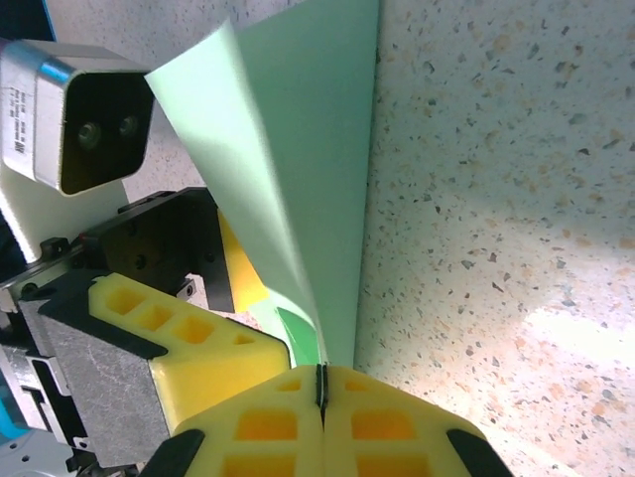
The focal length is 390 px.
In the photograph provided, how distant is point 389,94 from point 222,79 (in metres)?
0.059

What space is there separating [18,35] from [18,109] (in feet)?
2.046

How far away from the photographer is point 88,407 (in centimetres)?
11.4

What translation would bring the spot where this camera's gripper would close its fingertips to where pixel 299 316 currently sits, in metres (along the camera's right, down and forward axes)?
(-0.009, -0.006, 0.058)

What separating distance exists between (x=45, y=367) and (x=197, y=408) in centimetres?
5.7

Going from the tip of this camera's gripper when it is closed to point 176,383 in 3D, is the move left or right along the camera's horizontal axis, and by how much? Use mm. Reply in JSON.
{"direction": "left", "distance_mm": 39}

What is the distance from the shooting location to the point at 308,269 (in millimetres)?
141

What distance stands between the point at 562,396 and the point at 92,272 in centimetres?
15.3

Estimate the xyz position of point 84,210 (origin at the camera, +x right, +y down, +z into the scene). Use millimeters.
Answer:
(-96, -13, 157)

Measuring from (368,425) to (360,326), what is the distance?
0.118 m

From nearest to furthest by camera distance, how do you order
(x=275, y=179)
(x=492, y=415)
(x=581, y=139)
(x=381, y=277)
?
(x=581, y=139) < (x=275, y=179) < (x=492, y=415) < (x=381, y=277)

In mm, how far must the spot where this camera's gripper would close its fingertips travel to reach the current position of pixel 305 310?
55

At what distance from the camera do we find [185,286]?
0.203m

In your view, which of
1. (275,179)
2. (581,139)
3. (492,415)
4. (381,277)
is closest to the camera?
(581,139)

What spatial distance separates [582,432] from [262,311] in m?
0.138

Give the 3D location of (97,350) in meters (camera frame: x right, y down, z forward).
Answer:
(-0.059, 0.029, 0.103)

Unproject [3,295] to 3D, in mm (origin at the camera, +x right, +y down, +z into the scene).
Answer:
(-100, 17, 121)

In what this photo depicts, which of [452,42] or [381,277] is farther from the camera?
[381,277]

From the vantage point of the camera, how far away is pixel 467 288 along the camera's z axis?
135mm

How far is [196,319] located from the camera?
116mm

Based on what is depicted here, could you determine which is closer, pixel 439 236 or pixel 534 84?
pixel 534 84

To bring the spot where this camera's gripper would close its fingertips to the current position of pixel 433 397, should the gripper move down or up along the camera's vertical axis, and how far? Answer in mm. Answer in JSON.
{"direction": "down", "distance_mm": 31}

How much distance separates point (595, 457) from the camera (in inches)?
4.62

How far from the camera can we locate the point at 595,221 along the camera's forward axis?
9.9cm

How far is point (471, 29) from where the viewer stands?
10.8 cm

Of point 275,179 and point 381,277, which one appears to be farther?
point 381,277

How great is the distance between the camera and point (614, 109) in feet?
0.293
